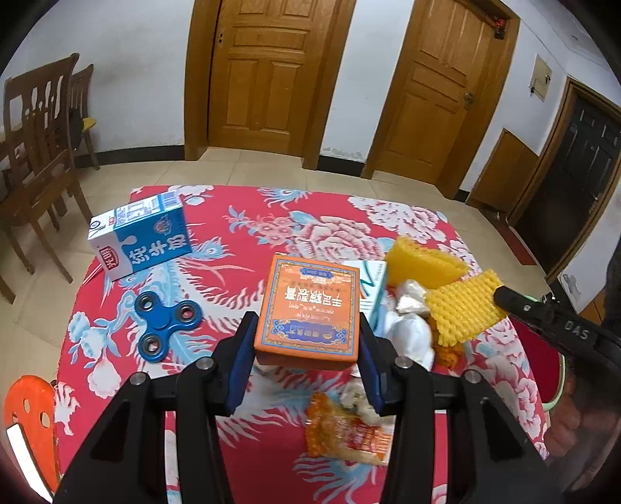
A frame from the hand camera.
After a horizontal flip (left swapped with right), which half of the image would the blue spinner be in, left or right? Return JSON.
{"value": "right"}
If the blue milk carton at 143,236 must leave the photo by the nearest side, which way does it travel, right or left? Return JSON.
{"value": "left"}
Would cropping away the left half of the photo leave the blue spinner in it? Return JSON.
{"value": "no"}
